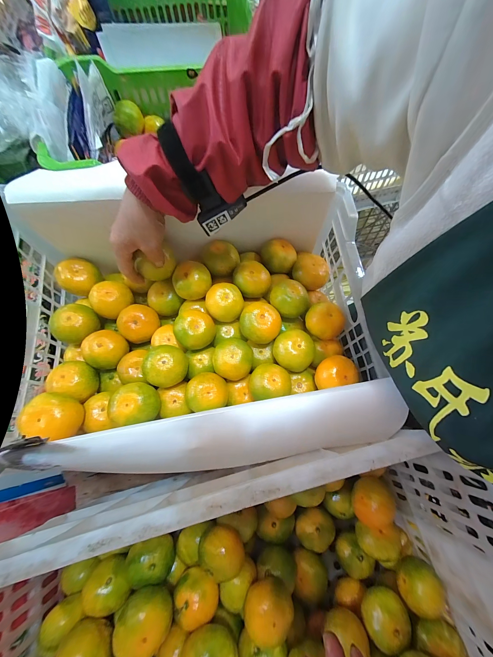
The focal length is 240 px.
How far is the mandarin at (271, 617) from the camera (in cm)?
31.7
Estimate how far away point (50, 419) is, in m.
0.302
